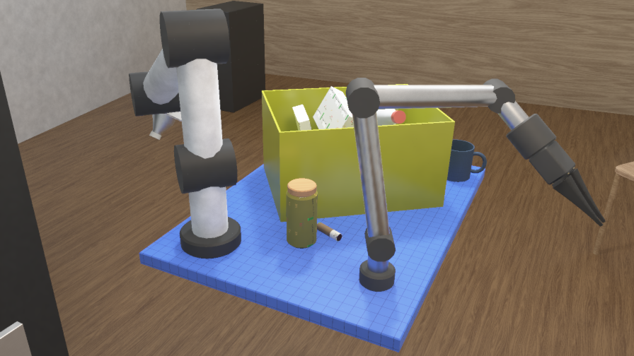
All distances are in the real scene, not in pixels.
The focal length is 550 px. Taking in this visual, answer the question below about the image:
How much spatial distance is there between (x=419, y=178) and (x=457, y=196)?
15.9 cm

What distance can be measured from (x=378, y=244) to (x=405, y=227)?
0.887 ft

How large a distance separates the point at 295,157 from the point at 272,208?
179mm

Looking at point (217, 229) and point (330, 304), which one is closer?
point (330, 304)

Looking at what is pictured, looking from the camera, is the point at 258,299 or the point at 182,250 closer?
the point at 258,299

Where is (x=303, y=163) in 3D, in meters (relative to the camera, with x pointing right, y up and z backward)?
(-0.029, 0.032, -1.196)

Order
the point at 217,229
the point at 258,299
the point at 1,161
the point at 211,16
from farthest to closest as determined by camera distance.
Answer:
the point at 1,161, the point at 217,229, the point at 258,299, the point at 211,16

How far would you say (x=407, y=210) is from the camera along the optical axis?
51.58 inches

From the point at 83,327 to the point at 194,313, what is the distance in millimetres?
426

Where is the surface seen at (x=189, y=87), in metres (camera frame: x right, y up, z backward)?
(-0.230, 0.163, -0.985)

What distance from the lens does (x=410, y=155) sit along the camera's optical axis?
1.25m

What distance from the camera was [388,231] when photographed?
995 mm

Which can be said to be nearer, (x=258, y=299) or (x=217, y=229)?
(x=258, y=299)

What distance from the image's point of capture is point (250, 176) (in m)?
1.46

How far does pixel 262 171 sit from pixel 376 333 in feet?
2.20

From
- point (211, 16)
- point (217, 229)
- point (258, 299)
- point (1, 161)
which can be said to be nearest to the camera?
point (211, 16)

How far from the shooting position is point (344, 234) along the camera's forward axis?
3.955 ft

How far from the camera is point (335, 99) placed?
1.29 metres

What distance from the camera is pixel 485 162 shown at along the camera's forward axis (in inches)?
56.63

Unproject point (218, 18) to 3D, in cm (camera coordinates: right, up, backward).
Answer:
(-17.3, 28.1, -95.7)

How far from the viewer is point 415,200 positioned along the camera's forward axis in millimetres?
1302

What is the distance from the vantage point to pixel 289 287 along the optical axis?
103.3 cm

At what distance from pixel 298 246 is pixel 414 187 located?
0.33 m
